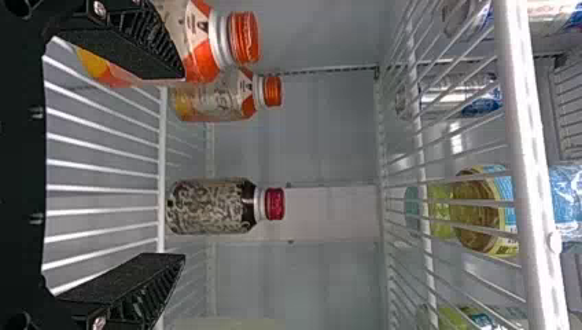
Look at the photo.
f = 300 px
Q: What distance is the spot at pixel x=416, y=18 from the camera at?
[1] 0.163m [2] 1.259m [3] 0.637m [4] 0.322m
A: [4]
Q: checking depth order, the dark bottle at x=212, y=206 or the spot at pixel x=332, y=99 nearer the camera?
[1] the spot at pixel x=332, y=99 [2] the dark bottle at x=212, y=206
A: [2]
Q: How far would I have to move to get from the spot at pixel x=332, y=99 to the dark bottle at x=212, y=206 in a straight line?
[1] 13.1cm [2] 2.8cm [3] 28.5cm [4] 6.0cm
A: [3]
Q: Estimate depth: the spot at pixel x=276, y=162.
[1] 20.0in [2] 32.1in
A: [1]
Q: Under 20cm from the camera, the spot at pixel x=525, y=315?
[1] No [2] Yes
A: [1]
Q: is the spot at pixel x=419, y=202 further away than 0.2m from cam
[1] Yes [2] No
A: [1]
